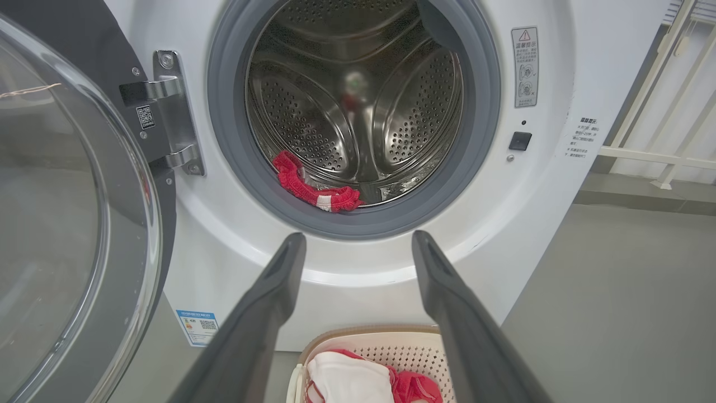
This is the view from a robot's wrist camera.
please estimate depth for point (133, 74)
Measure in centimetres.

About 23.1 cm from the camera.

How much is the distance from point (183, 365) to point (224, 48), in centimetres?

It's about 56.1 cm.

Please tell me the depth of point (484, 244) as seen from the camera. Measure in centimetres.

38.8 cm from the camera.

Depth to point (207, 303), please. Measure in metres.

Approximately 0.444 m.

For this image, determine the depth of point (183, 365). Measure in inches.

About 19.9 in from the camera.

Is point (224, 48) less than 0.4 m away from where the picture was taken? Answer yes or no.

yes

